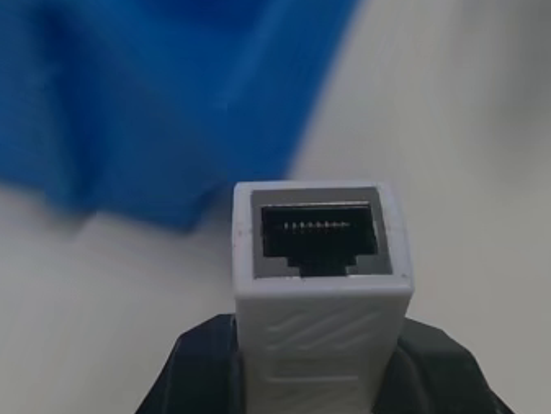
1. Tell me how far into the scene the surface at (471,95) sits, measured from the camera. [mm]
Approximately 231 mm
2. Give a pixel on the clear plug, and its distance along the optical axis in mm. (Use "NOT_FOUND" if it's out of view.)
NOT_FOUND
3. Estimate how far from the lens the surface at (313,226) is. [mm]
Approximately 82 mm
